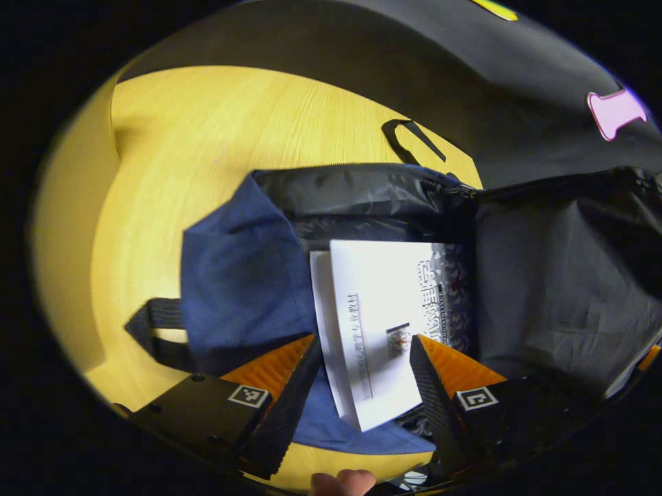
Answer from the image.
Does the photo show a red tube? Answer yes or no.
no

